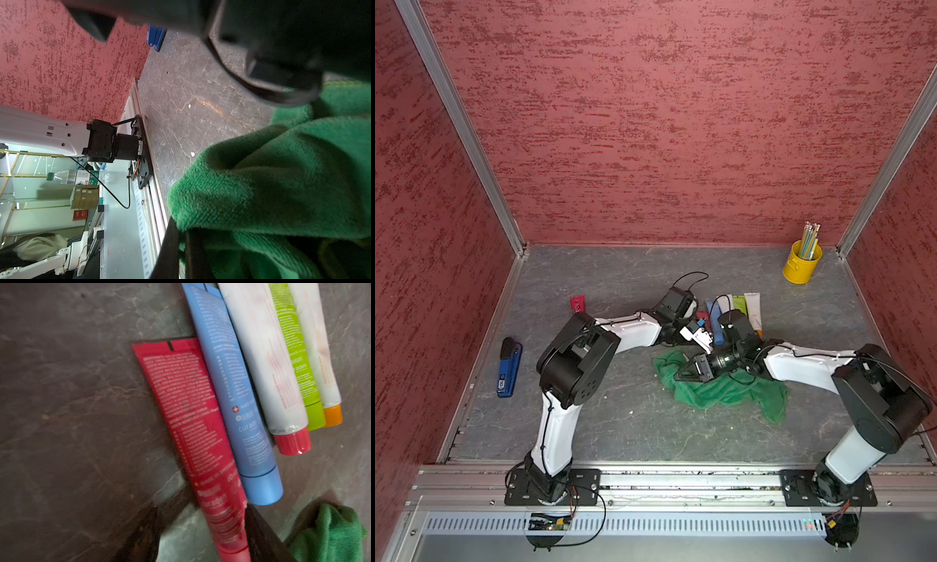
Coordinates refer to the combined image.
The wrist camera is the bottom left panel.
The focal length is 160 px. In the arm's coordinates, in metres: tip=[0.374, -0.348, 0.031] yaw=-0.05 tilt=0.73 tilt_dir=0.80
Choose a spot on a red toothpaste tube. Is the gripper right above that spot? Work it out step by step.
Red toothpaste tube: at (188, 420)
Spot straight below the gripper: (201, 511)
Error right in the picture ≈ -0.009 m
Error up in the picture ≈ 0.052 m
Picture right, in the arm's axes = (cos(yaw), sin(yaw)) = (cos(-0.05), sin(-0.05)) = (0.999, -0.050)
Picture up, in the arm's axes = (-sin(yaw), cos(yaw)) = (0.050, 0.999)
Move = error right * picture right + error up * picture up = -0.009 * (0.999, -0.050) + 0.052 * (0.050, 0.999) = (-0.006, 0.052) m
Goal = tip + move = (0.374, -0.348) + (-0.006, 0.052) = (0.368, -0.296) m
Length of the move = sqrt((-0.006)^2 + 0.052^2) = 0.052 m
Lined up (within 0.02 m)? 0.052 >= 0.02, so no
